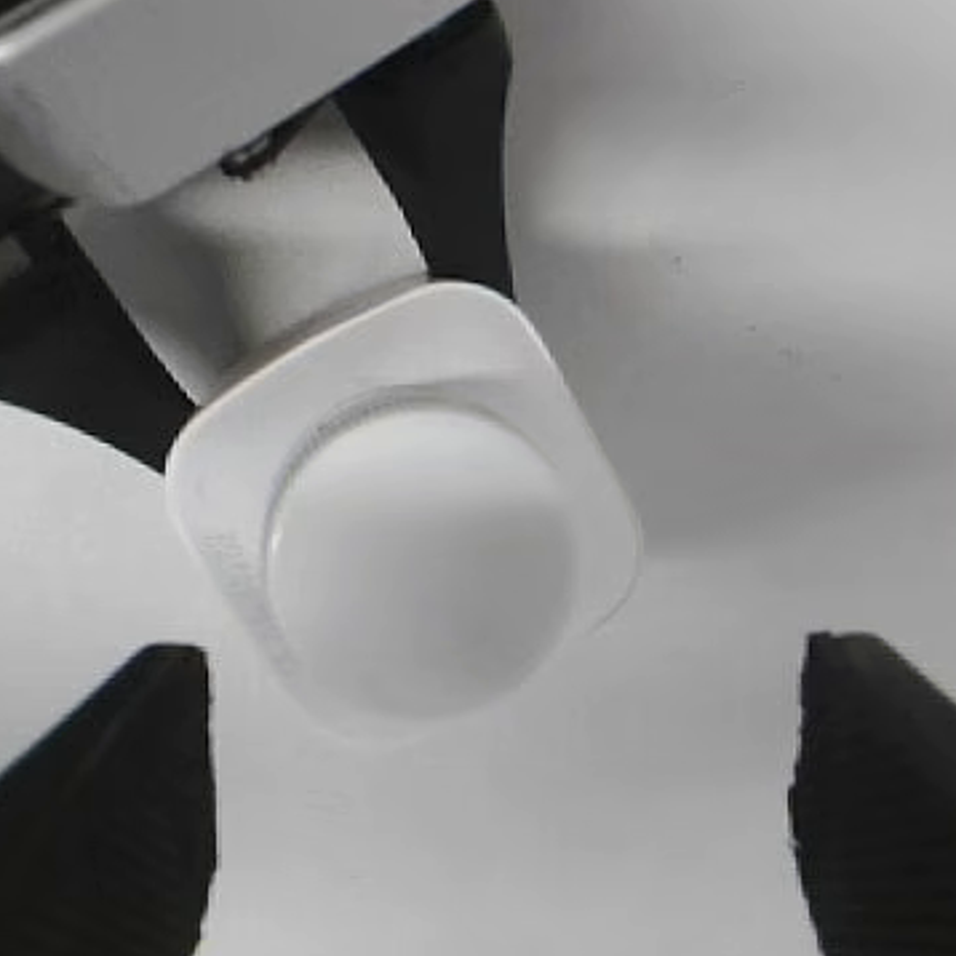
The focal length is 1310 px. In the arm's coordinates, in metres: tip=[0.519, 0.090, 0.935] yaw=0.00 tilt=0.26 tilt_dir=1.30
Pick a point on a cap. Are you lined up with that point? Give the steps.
Cap: pixel (420, 548)
Where the gripper would land: (484, 616)
Gap right in the image ≈ -0.008 m
Gap up in the image ≈ 0.009 m
Image right, in the arm's axes = (cos(yaw), sin(yaw)) = (cos(0.00), sin(0.00)) = (1.000, 0.000)
Image up, in the arm's axes = (-sin(yaw), cos(yaw)) = (0.000, 1.000)
Move = gap right × image right + gap up × image up = -0.008 × (1.000, 0.000) + 0.009 × (0.000, 1.000) = (-0.008, 0.009) m
New position = tip + move = (0.519, 0.090) + (-0.008, 0.009) = (0.511, 0.099) m
Distance to move = √((-0.008)² + 0.009²) = 0.012 m
Lined up (within 0.02 m)? 0.012 < 0.02, so yes
